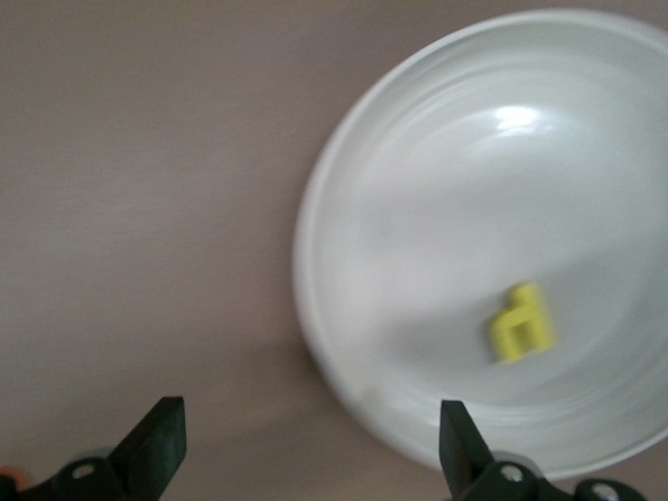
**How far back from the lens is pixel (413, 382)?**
20.7 cm

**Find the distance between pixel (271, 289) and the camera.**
21.3 cm

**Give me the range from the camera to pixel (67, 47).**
20.0 cm

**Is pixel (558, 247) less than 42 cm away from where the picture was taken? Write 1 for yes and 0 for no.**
1

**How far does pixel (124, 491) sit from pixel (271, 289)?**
11.4 cm

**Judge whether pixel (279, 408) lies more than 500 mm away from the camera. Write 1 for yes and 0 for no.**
0

